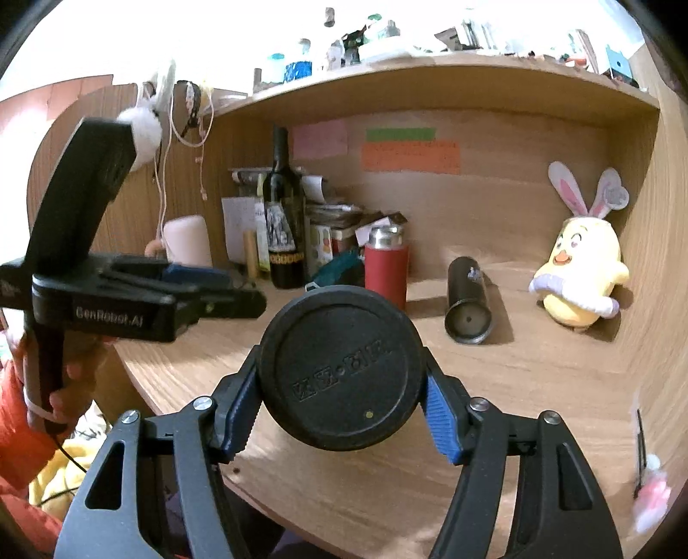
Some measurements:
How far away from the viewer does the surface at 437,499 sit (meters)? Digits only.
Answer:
0.134
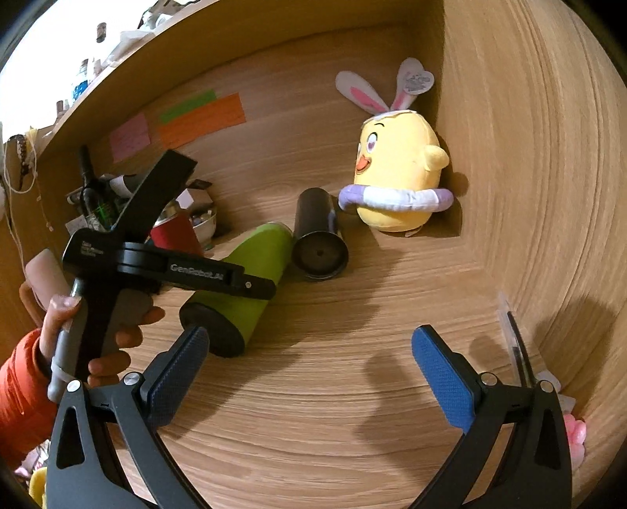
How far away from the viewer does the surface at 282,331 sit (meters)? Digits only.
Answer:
0.223
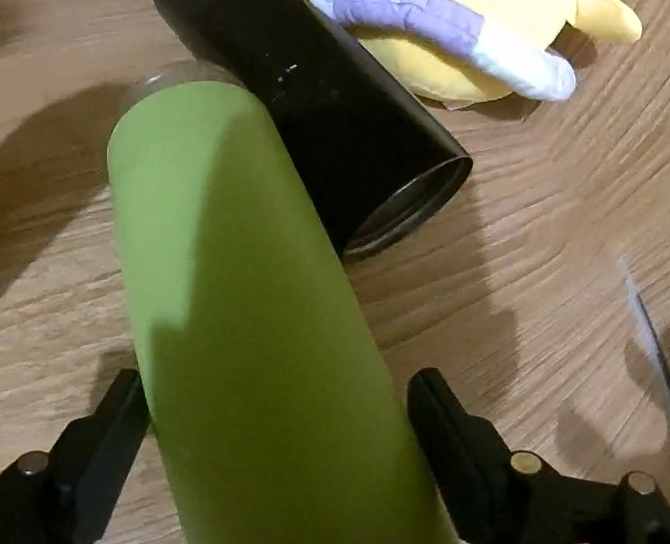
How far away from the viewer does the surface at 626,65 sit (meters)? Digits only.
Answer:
0.216
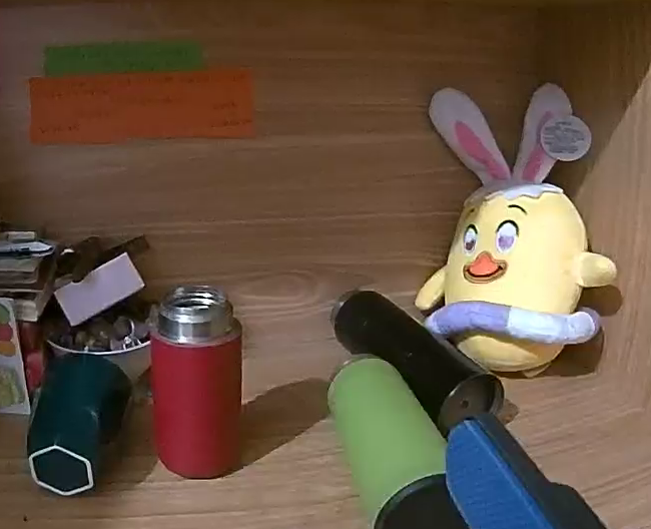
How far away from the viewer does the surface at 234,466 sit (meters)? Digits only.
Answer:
0.423
